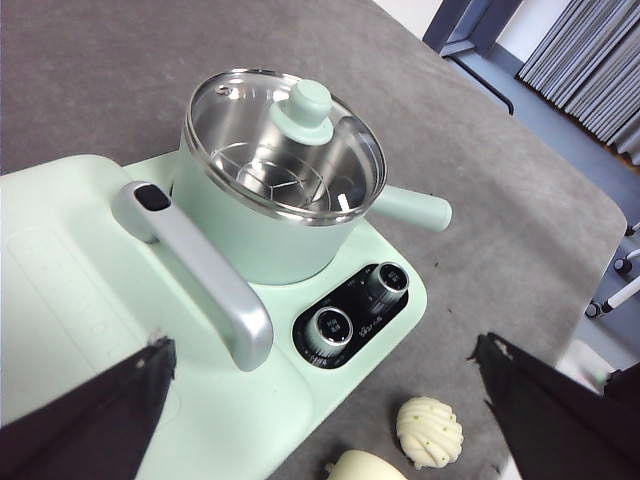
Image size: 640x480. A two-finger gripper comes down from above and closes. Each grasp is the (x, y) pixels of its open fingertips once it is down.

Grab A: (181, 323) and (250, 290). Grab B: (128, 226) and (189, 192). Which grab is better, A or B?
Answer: A

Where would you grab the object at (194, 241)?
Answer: [[146, 295], [231, 255]]

